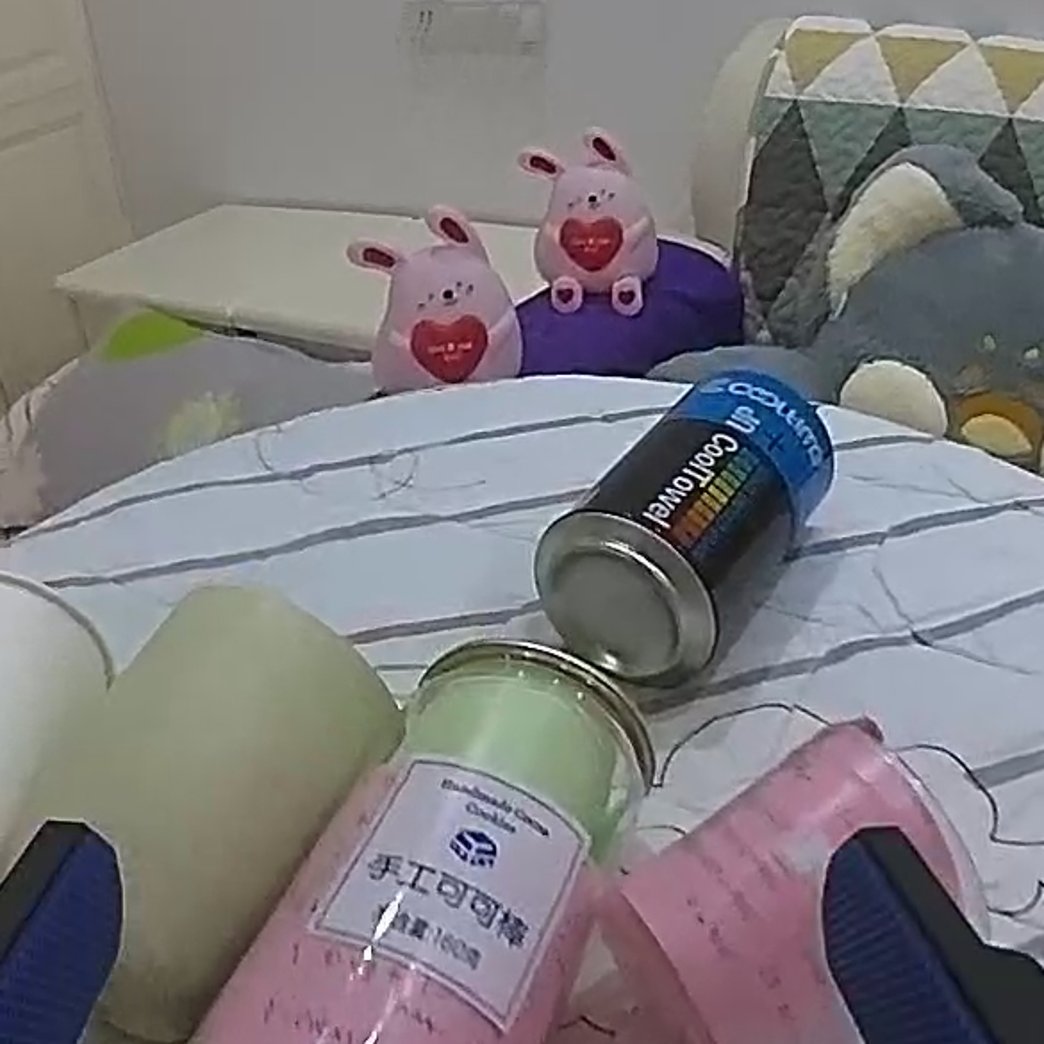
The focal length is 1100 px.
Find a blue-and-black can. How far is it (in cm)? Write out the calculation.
Location: (648, 577)
Edges: (623, 459), (761, 597)
Size in pixels = √((761 − 623)² + (597 − 459)²) = 195 px
Actual size ≈ 6.2 cm
Distance from the camera = focal length × actual size ÷ size in pixels = 1100 × 6.2 ÷ 195 = 35.0 cm
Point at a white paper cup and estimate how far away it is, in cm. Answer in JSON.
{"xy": [4, 657], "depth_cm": 30.8}
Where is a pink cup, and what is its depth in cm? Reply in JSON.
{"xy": [709, 923], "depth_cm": 20.9}
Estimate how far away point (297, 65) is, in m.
1.66
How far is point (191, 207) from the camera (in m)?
2.01
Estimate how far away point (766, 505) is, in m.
0.35
